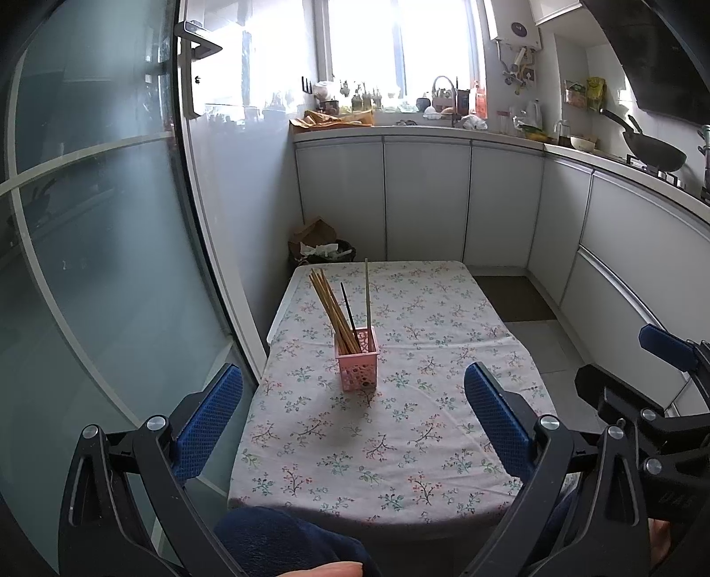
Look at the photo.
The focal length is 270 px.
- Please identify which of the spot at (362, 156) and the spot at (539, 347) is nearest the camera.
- the spot at (539, 347)
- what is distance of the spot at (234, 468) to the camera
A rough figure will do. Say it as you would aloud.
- three hundred fifty-six millimetres
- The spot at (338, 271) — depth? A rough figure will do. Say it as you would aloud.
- nine hundred seven millimetres
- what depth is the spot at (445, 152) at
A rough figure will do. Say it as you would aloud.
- one thousand sixty-two millimetres
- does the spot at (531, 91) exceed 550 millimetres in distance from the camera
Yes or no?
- yes
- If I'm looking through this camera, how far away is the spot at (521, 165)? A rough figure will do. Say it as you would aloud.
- one thousand thirty millimetres
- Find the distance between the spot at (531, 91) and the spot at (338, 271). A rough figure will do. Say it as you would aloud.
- one thousand seven hundred fifty-nine millimetres
